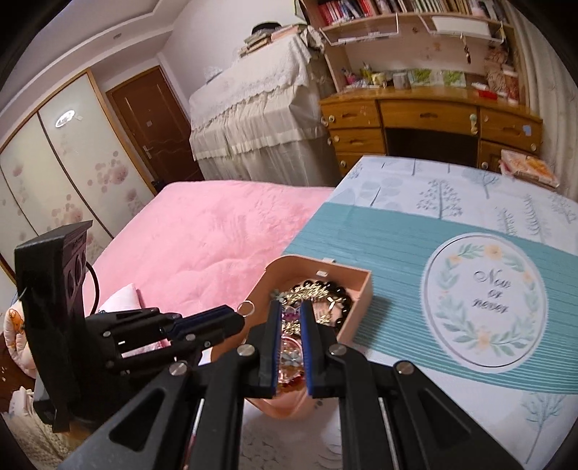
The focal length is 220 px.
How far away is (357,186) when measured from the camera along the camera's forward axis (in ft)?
1.43

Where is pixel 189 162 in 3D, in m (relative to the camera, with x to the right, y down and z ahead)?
(-1.471, -1.274, 2.838)

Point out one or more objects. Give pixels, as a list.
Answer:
- purple charm (290, 315)
- box (357, 285)
- printed wreath circle (484, 300)

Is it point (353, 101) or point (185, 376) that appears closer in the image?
point (185, 376)

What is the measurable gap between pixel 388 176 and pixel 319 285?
29.9cm

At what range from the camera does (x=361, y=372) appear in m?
0.07

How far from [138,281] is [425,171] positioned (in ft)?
3.38

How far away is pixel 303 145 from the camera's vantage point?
1.21 meters

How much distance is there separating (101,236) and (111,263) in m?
1.23

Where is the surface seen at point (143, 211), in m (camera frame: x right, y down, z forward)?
(-1.180, -0.305, 1.483)

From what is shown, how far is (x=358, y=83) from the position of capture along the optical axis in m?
1.06

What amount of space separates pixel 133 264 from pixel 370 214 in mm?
1059

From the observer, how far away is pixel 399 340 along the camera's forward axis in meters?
0.20

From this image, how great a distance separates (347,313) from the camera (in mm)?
241

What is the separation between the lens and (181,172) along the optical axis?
2803 millimetres

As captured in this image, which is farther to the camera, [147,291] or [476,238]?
[147,291]

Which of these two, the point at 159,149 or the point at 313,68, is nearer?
the point at 313,68

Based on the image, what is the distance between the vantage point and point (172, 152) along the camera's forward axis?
2612 millimetres
